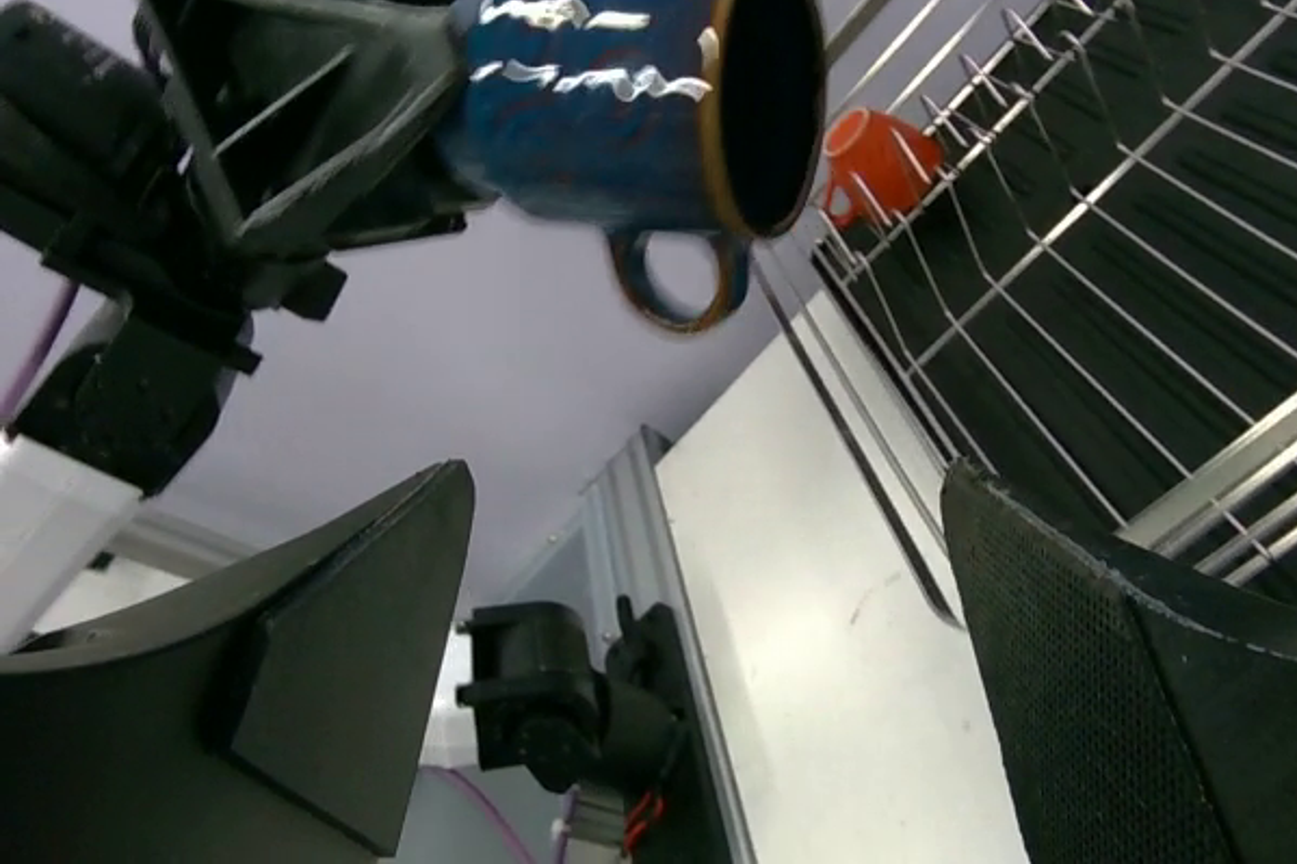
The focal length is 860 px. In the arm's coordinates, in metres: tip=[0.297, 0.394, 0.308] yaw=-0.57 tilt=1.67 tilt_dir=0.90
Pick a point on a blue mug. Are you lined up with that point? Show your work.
Blue mug: pixel (642, 100)
Where the gripper would land if it went straight down: (1277, 816)
Gap right in the picture ~ 0.023 m (measured parallel to the ground, though from here the point appears left of the landing spot)
Gap up in the picture ~ 0.051 m
Picture right, in the arm's axes = (cos(yaw), sin(yaw)) = (cos(-0.57), sin(-0.57)) = (0.842, -0.540)
Picture up, in the arm's axes = (-sin(yaw), cos(yaw)) = (0.540, 0.842)
Move = gap right * picture right + gap up * picture up = 0.023 * (0.842, -0.540) + 0.051 * (0.540, 0.842) = (0.047, 0.031) m
Goal = tip + move = (0.297, 0.394) + (0.047, 0.031) = (0.344, 0.425) m
Length of the move = sqrt(0.047**2 + 0.031**2) = 0.056 m
Lined up (within 0.02 m)? 0.056 >= 0.02, so no
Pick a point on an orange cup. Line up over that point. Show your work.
Orange cup: pixel (882, 161)
Where the gripper would land if it went straight down: (1277, 816)
Gap right in the picture ~ -0.034 m
Gap up in the picture ~ 0.371 m
Picture right, in the arm's axes = (cos(yaw), sin(yaw)) = (cos(-0.57), sin(-0.57)) = (0.842, -0.540)
Picture up, in the arm's axes = (-sin(yaw), cos(yaw)) = (0.540, 0.842)
Move = gap right * picture right + gap up * picture up = -0.034 * (0.842, -0.540) + 0.371 * (0.540, 0.842) = (0.172, 0.331) m
Goal = tip + move = (0.297, 0.394) + (0.172, 0.331) = (0.469, 0.725) m
Length of the move = sqrt(0.172**2 + 0.331**2) = 0.373 m
Lined up to begin with (within 0.02 m)? 0.373 >= 0.02, so no
